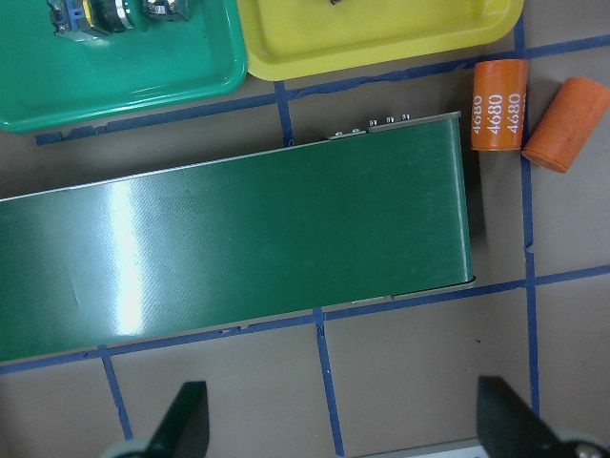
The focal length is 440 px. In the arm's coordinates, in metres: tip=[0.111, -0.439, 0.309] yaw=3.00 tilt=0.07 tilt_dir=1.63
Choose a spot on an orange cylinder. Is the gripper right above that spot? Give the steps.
Orange cylinder: at (581, 102)
Going straight down, the gripper lands at: (316, 245)
Error right in the image: about 0.253 m
Error up in the image: about 0.123 m
Image right, in the arm's axes = (cos(yaw), sin(yaw)) = (cos(3.00), sin(3.00)) = (-0.990, 0.141)
Image up, in the arm's axes = (-sin(yaw), cos(yaw)) = (-0.141, -0.990)
Move = error right * image right + error up * image up = 0.253 * (-0.990, 0.141) + 0.123 * (-0.141, -0.990) = (-0.268, -0.086) m
Target = tip + move = (0.111, -0.439) + (-0.268, -0.086) = (-0.157, -0.525) m
Length of the move = sqrt((-0.268)^2 + (-0.086)^2) = 0.281 m
Lined up (within 0.02 m)? 0.281 >= 0.02, so no
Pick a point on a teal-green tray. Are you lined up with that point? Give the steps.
Teal-green tray: at (58, 81)
Going straight down, the gripper lands at: (316, 245)
Error right in the image: about -0.244 m
Error up in the image: about 0.155 m
Image right, in the arm's axes = (cos(yaw), sin(yaw)) = (cos(3.00), sin(3.00)) = (-0.990, 0.141)
Image up, in the arm's axes = (-sin(yaw), cos(yaw)) = (-0.141, -0.990)
Move = error right * image right + error up * image up = -0.244 * (-0.990, 0.141) + 0.155 * (-0.141, -0.990) = (0.220, -0.188) m
Target = tip + move = (0.111, -0.439) + (0.220, -0.188) = (0.331, -0.627) m
Length of the move = sqrt(0.220^2 + (-0.188)^2) = 0.289 m
Lined up (within 0.02 m)? 0.289 >= 0.02, so no
